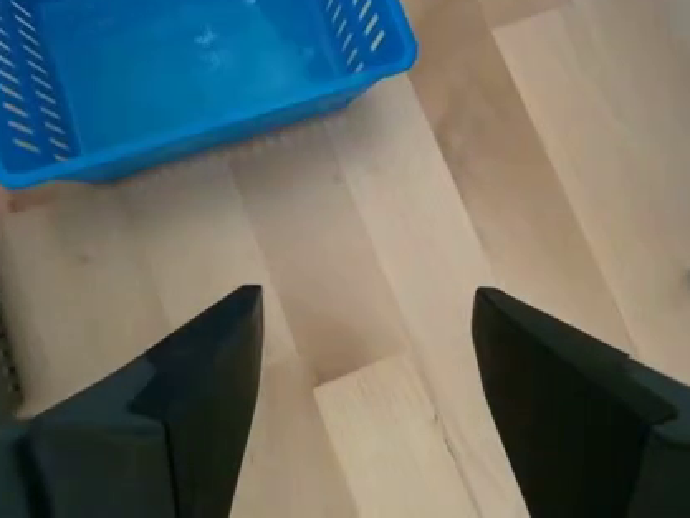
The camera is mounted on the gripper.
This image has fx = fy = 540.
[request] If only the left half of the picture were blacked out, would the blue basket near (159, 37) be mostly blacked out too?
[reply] yes
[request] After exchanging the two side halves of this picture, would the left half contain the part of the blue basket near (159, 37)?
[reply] no
